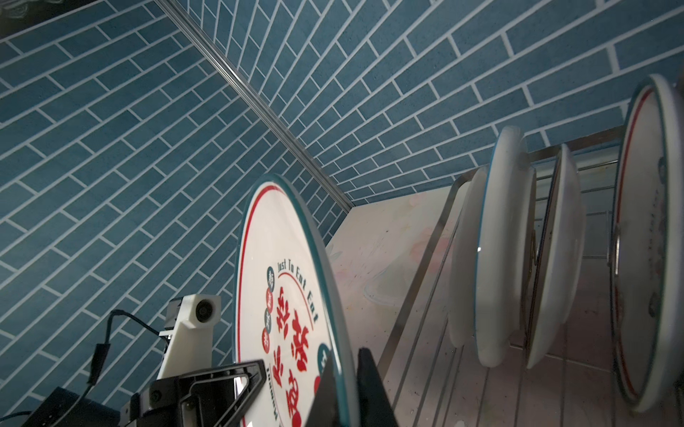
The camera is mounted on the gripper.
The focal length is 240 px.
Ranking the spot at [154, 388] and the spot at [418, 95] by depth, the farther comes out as the spot at [418, 95].
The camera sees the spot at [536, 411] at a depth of 228mm.
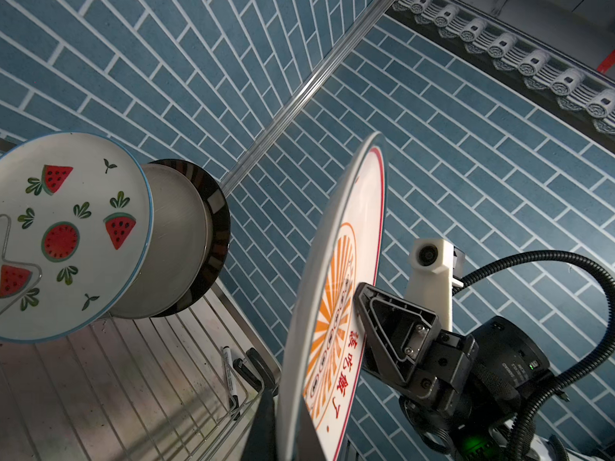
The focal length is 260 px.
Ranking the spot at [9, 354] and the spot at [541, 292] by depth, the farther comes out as the spot at [541, 292].
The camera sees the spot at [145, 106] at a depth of 513mm.
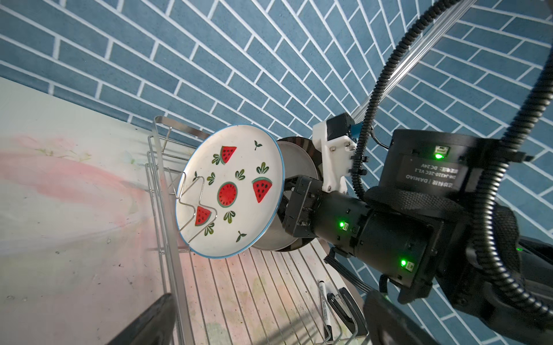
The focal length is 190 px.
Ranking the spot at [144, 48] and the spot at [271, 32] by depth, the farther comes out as the spot at [271, 32].
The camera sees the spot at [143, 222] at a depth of 306mm.
